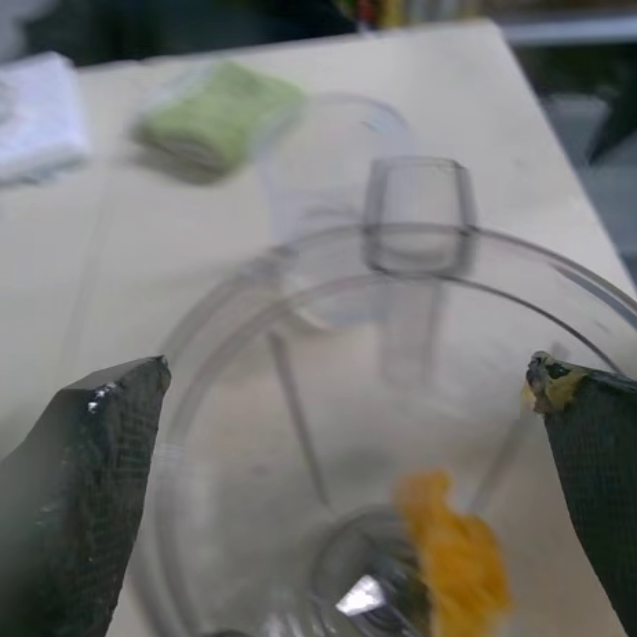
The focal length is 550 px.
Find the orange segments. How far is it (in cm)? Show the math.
Pixel: (454, 565)
Endpoints: (421, 574), (501, 555)
Size in the image = √((501 - 421)² + (574 - 555)²) = 82 px
Actual size ≈ 3.3 cm
Depth = focal length · actual size / size in the image = 550 · 3.3 / 82 = 22.1 cm
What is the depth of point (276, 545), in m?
0.272
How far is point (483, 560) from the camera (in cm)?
21.5
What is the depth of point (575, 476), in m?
0.087
